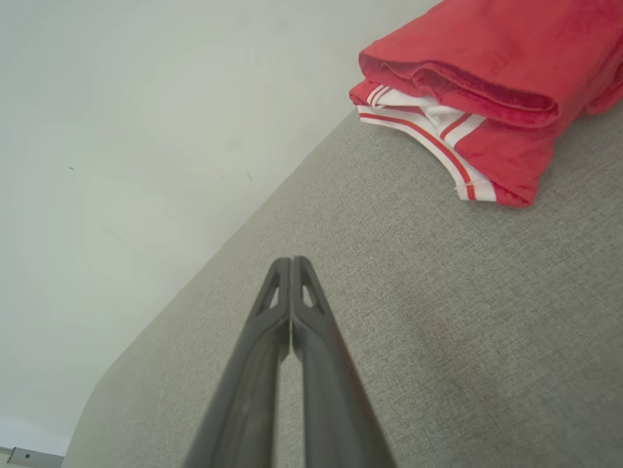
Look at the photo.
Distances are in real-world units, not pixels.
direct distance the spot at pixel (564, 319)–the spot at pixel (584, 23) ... 0.148 meters
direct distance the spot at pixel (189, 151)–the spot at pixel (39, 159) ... 0.242 meters
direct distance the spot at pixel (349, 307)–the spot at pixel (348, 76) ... 0.430 meters
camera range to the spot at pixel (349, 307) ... 0.233 meters
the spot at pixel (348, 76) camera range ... 0.533 meters
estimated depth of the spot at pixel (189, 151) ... 0.547 meters
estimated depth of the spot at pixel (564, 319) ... 0.141 meters
